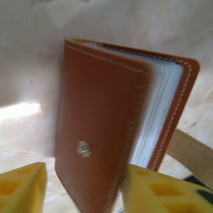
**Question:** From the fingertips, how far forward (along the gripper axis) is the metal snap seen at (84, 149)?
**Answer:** Close to 1.4 cm.

